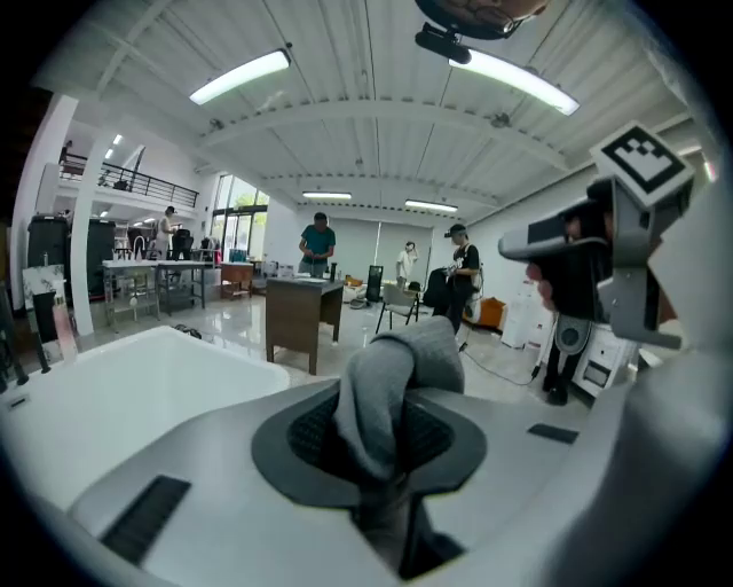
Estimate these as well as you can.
What's the z-distance of the brown desk @ 301,315 from the camera? (Unit: m) A rough figure will do. Digits only. Answer skip if you can't see it.
Answer:
1.3
